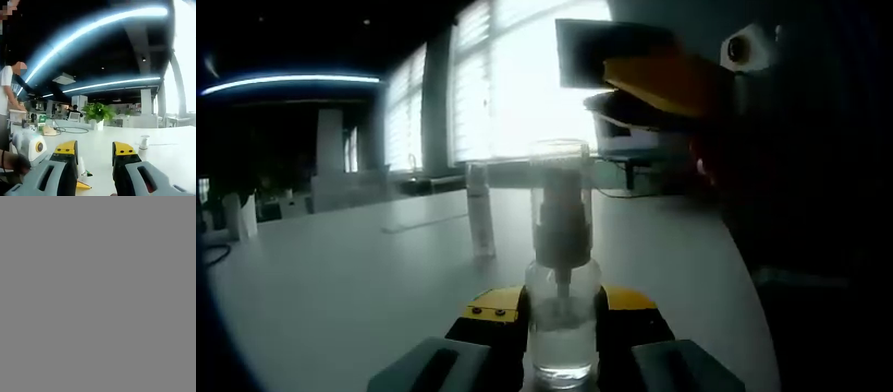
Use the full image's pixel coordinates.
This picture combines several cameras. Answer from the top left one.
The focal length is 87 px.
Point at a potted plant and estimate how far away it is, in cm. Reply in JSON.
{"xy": [96, 112], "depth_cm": 89.9}
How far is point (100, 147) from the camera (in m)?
0.45
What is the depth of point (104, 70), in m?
3.16
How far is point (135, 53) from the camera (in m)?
2.14
